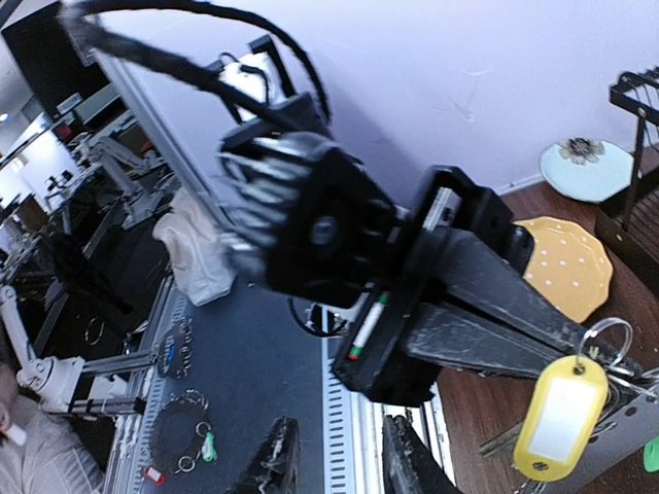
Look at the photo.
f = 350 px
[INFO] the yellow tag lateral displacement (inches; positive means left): -2.6
